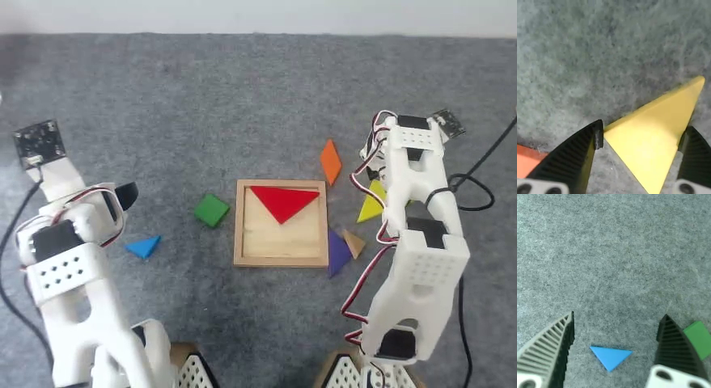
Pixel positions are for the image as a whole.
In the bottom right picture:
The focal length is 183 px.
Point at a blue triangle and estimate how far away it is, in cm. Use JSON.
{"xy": [610, 357], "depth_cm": 17.9}
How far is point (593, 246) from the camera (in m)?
0.19
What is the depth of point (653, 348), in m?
0.19
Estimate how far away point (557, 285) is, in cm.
18.8
